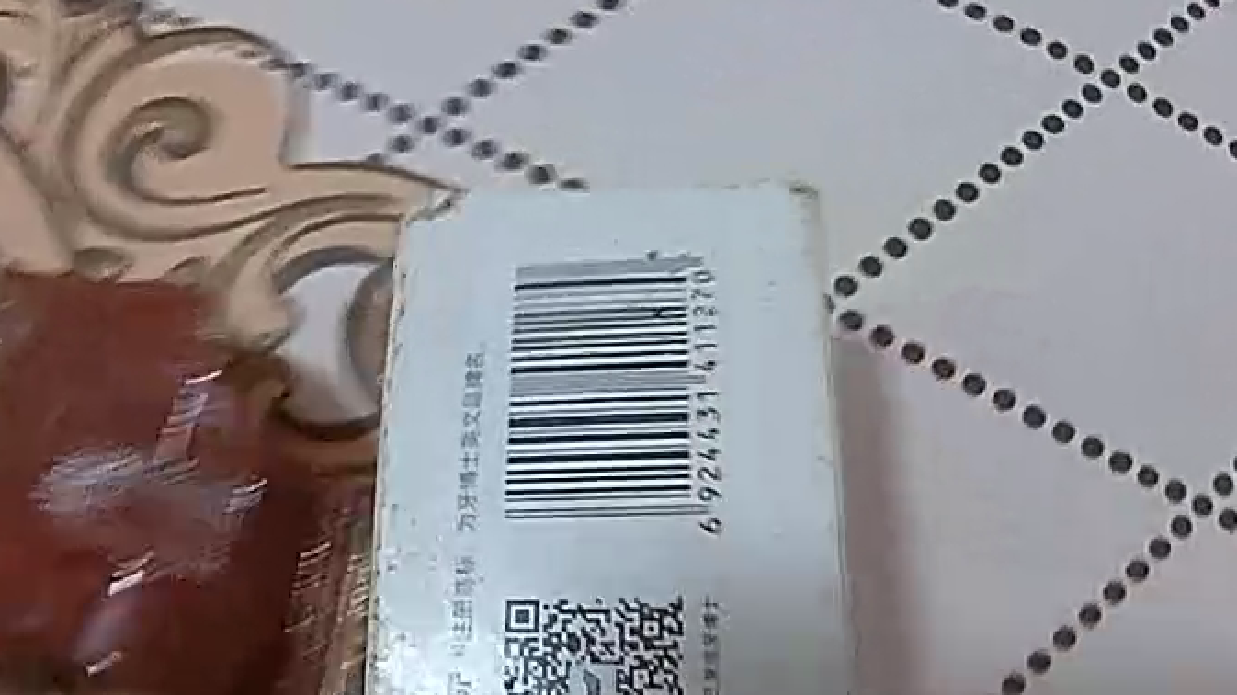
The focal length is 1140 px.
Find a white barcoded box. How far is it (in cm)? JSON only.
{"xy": [607, 655], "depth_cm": 9.8}
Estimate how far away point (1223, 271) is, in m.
0.153
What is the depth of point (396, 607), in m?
0.107
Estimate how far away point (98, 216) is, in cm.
16.2
